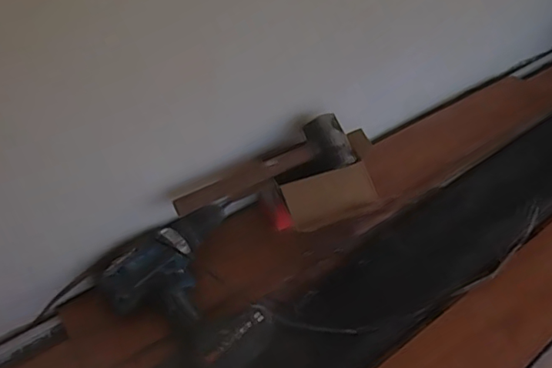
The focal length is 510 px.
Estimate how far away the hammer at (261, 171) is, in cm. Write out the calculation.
Opposite edges: (170, 195), (349, 140)
Real size across the line of sight ≈ 25.4 cm
Size in the image = √((349 − 170)² + (195 − 140)²) = 187 px
Depth = focal length × real size ÷ size in the image = 510 × 25.4 ÷ 187 = 69.3 cm
